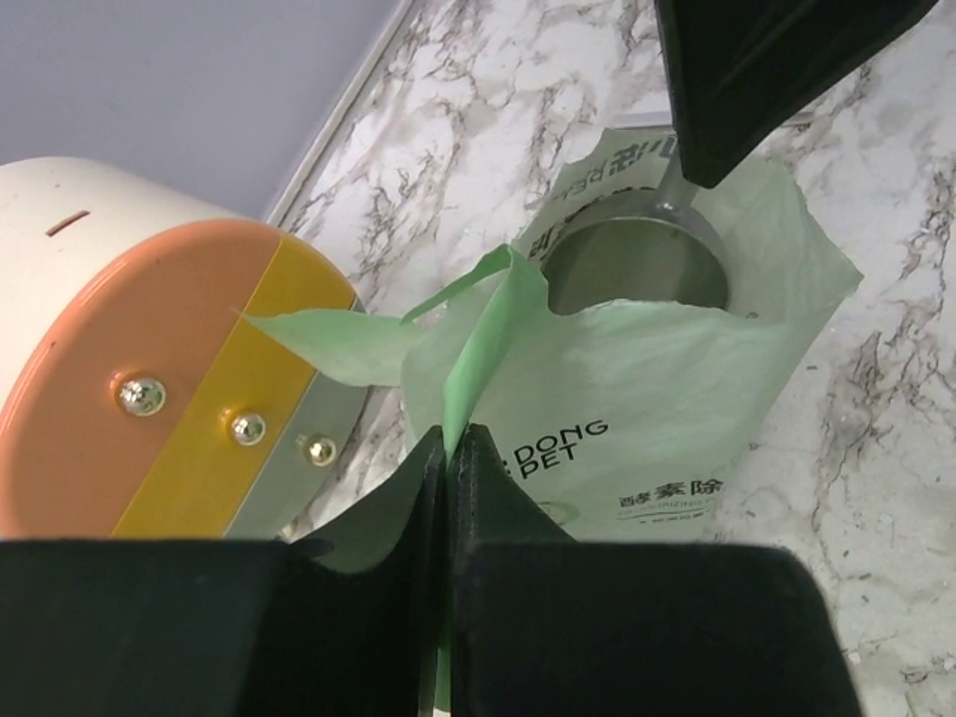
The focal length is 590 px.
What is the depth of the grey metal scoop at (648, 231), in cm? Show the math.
Actual span ~ 5.5 cm
Opposite edges: (560, 235), (713, 229)
Apparent span = sqrt((713 - 560)**2 + (235 - 229)**2) = 153 px
Distance from the camera = focal length * actual span / apparent span = 590 * 5.5 / 153 = 21.2 cm
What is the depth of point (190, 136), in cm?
49.9
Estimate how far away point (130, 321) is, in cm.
27.8
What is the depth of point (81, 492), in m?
0.290
